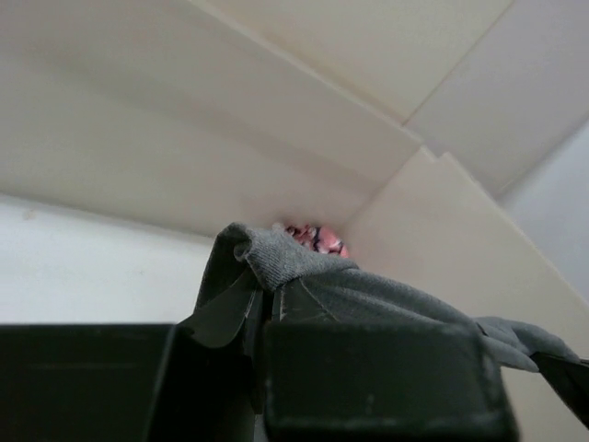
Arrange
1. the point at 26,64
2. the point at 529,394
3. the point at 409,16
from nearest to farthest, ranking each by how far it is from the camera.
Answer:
the point at 26,64 < the point at 529,394 < the point at 409,16

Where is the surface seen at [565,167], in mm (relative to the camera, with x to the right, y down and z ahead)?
(1034, -213, 1329)

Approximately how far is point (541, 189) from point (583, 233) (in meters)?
0.22

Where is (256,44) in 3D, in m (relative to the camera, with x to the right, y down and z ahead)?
(-0.061, -0.353, 0.706)

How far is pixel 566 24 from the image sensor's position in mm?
978

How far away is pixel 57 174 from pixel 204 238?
1.345ft

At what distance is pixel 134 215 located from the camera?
0.93 m

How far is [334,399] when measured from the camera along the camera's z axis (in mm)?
30

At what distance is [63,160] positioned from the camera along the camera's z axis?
0.76 metres

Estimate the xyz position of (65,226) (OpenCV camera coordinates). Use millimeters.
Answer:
(-501, 6, 810)

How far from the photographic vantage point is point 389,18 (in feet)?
2.65

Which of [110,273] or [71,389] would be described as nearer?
[71,389]

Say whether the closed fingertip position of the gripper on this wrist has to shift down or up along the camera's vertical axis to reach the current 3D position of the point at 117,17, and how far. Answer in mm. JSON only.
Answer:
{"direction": "up", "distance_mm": 363}

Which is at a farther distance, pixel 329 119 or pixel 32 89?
pixel 329 119

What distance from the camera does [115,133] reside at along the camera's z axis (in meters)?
0.75

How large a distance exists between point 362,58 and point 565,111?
0.87 m

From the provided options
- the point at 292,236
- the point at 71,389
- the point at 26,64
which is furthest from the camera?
the point at 292,236

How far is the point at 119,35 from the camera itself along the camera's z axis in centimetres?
61.9

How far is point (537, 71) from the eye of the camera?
1.06 m

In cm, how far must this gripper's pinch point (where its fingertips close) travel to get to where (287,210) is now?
95.3

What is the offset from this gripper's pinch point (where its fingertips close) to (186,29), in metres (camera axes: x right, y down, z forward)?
(-0.177, -0.369, 0.496)

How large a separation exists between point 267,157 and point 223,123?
156 millimetres

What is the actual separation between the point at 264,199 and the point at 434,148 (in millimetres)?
583

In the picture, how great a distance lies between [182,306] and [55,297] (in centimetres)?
26.1

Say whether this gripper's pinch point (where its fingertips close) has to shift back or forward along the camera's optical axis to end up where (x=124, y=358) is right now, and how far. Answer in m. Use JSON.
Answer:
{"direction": "back", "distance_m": 0.117}

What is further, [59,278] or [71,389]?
[59,278]

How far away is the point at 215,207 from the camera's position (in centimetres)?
99.5
